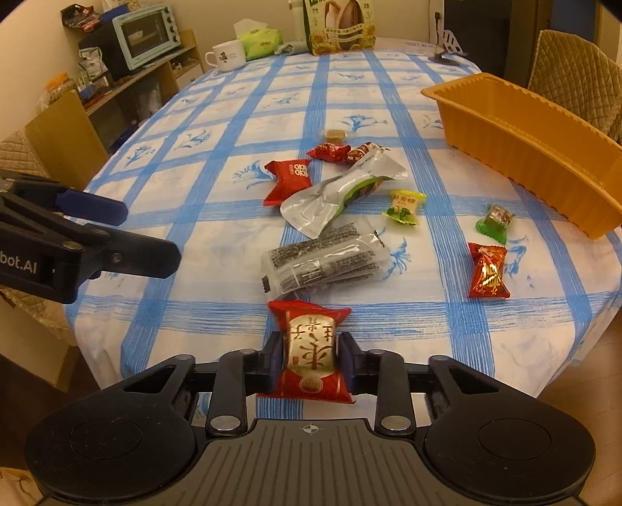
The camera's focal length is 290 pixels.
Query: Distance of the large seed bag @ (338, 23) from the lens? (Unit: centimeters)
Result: roughly 56.0 cm
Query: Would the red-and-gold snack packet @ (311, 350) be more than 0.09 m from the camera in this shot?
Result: yes
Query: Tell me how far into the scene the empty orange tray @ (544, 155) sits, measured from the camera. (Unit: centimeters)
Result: roughly 18.9 cm
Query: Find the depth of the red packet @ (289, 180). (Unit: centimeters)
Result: roughly 24.9 cm
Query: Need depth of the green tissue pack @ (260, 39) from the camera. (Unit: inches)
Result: roughly 26.3 in
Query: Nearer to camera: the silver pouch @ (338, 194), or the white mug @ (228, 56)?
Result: the silver pouch
